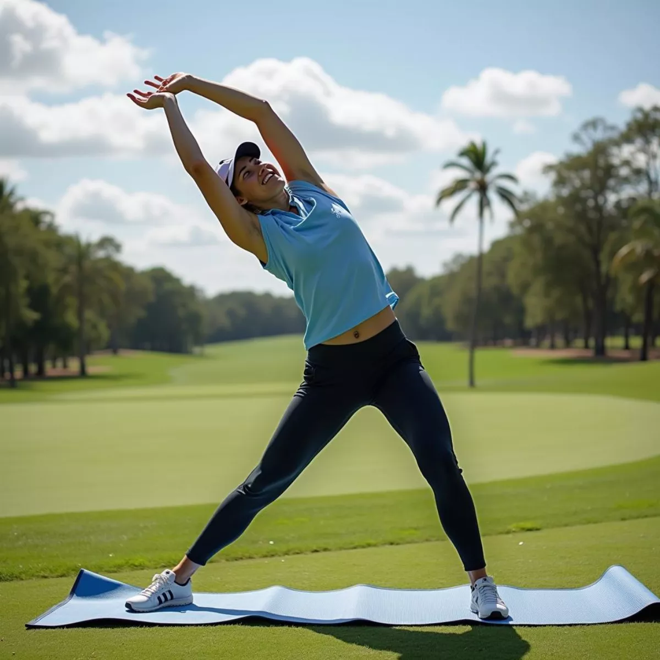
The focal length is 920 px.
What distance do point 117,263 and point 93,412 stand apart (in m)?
37.8

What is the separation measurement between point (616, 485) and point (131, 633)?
5.84m

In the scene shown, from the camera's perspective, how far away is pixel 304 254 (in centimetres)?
400

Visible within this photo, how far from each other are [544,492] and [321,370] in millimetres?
4635

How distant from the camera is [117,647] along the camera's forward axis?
3508 millimetres

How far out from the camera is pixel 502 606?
3.85 metres

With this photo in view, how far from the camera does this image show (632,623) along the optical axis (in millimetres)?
3625

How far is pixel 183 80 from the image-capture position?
4285mm

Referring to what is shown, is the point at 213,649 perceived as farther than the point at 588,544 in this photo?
No

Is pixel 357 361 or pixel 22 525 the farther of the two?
pixel 22 525

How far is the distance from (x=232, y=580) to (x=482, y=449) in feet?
25.5

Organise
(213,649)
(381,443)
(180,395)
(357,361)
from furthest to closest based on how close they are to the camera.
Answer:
(180,395), (381,443), (357,361), (213,649)

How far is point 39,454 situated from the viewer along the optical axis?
12.0m

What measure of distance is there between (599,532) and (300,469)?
8.41 feet

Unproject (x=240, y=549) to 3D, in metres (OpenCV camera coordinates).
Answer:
(-0.57, 1.39, 5.80)

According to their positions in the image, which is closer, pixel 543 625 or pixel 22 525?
pixel 543 625

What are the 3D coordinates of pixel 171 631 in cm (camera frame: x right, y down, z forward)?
(-65, 123, 375)

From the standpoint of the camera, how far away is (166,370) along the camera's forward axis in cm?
6944

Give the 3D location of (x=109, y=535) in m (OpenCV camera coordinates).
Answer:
(-1.52, 1.43, 6.36)

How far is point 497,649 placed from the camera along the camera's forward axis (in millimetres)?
3381

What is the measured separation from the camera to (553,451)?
11797 mm

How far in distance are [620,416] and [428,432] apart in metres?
13.8

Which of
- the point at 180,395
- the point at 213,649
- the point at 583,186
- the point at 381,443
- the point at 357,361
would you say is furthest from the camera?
the point at 583,186
